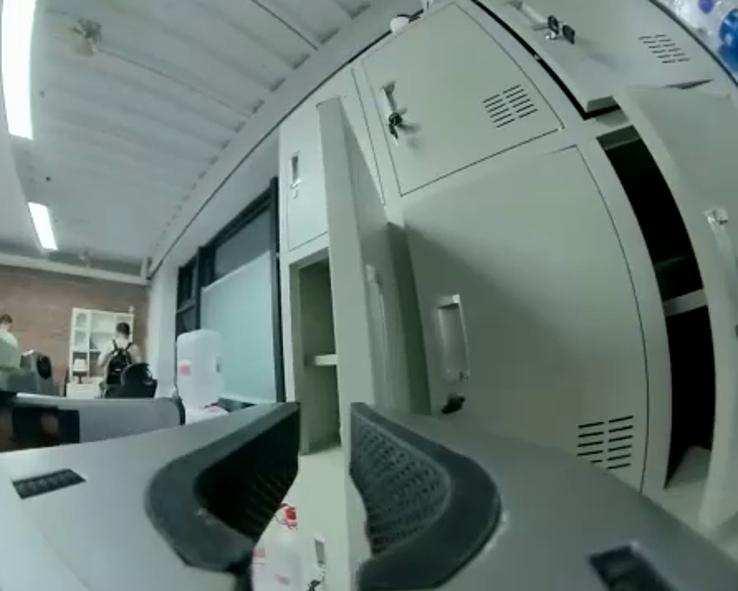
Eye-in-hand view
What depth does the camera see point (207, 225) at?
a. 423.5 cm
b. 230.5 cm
b.
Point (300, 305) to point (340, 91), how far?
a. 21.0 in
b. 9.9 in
a.
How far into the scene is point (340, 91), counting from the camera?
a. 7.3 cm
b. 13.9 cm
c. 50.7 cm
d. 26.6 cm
c.
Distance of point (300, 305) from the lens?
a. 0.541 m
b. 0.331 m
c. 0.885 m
a.
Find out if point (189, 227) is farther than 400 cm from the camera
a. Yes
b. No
b.
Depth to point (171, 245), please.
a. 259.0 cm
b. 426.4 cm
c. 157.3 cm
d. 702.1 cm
a.
